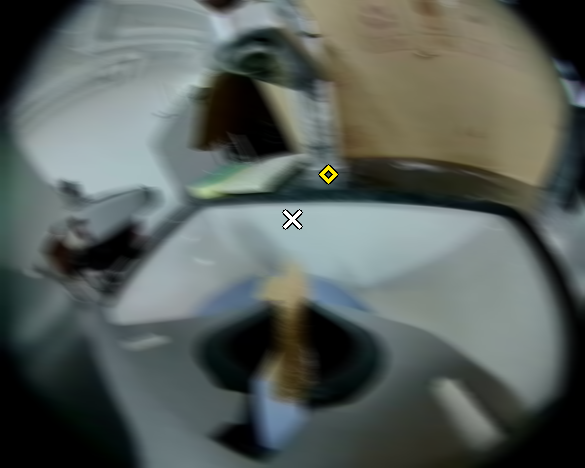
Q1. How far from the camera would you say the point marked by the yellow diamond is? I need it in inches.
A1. 5.7 inches.

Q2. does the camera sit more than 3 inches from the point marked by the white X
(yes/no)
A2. Yes.

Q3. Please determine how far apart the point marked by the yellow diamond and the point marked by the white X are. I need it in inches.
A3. 2.6 inches.

